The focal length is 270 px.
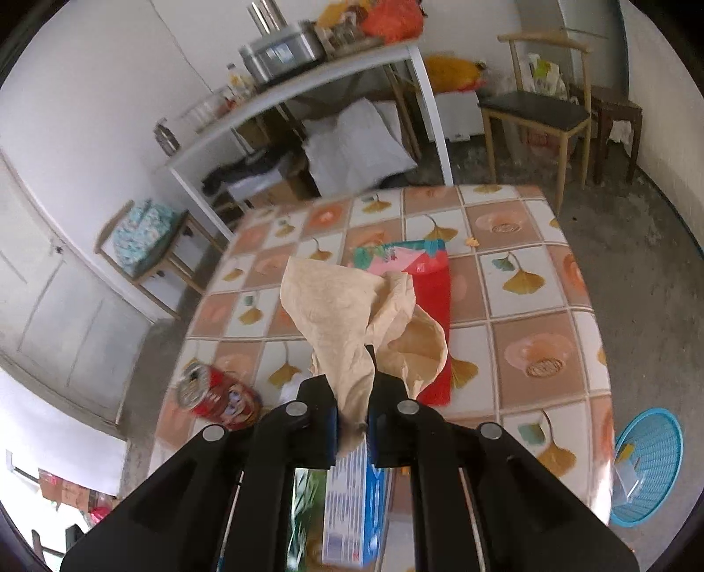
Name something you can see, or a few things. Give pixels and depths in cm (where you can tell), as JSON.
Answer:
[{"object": "blue-and-white box", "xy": [352, 505], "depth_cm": 15.9}, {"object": "tiled table", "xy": [528, 281], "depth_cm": 26.6}, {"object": "red can", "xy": [219, 396], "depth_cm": 24.4}, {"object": "blue basket", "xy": [649, 466]}]

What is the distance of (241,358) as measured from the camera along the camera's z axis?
364 millimetres

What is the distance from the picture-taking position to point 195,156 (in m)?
1.50

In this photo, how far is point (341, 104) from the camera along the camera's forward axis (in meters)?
1.40

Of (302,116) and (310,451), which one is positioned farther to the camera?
(302,116)

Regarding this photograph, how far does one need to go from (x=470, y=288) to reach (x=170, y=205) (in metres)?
1.76

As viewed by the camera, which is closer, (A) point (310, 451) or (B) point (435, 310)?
(A) point (310, 451)

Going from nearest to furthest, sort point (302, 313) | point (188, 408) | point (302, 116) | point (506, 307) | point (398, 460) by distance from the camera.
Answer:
point (398, 460)
point (302, 313)
point (188, 408)
point (506, 307)
point (302, 116)

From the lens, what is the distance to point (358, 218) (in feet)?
1.50

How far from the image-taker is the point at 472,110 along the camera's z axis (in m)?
1.22

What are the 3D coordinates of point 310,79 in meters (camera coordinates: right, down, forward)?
(-0.116, -0.636, 0.626)

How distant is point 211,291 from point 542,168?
148.6 centimetres

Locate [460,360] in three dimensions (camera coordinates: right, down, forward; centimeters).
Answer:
(11.2, 6.9, 25.0)

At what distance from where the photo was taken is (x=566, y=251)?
26.7cm

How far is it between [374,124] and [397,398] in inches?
55.95

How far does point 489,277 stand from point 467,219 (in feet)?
0.36

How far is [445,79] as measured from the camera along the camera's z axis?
1.26 m

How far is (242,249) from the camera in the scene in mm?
555
